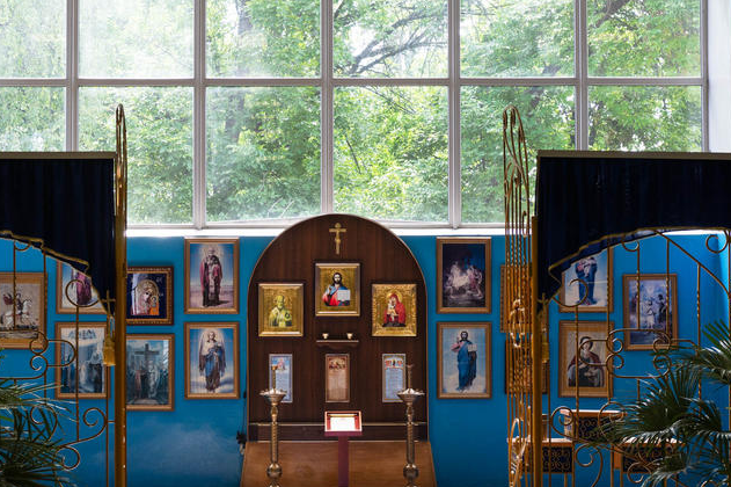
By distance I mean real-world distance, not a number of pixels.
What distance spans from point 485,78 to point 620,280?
2.27 meters

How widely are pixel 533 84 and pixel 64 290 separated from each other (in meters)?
4.78

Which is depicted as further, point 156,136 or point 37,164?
point 156,136

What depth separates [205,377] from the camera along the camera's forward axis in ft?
34.5

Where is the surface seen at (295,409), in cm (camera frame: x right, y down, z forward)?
(-63, 151, 1046)

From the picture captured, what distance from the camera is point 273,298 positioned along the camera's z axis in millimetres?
10509

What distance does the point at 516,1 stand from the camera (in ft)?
36.3

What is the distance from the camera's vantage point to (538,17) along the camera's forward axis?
11074 millimetres

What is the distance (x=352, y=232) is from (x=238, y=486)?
2.54 meters

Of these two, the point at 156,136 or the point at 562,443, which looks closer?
the point at 562,443

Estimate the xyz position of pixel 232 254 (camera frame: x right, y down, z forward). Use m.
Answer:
(-1.23, 0.10, 10.63)

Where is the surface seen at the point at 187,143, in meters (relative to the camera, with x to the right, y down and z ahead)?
(-1.69, -0.95, 10.93)

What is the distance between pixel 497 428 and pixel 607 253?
1.88 metres

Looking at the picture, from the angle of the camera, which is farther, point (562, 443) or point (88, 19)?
point (88, 19)

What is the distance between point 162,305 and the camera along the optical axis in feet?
34.7

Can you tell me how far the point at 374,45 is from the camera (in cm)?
1106

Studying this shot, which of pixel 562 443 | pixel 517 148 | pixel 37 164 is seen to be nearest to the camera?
pixel 37 164

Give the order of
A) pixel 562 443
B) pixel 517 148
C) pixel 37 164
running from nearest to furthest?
pixel 37 164 < pixel 562 443 < pixel 517 148

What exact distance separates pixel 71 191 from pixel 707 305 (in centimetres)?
624

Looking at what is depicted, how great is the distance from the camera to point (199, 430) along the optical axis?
10.5 meters

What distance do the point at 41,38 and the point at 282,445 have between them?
4.45 metres

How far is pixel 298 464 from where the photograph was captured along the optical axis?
1028 cm

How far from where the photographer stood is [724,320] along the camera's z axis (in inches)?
416
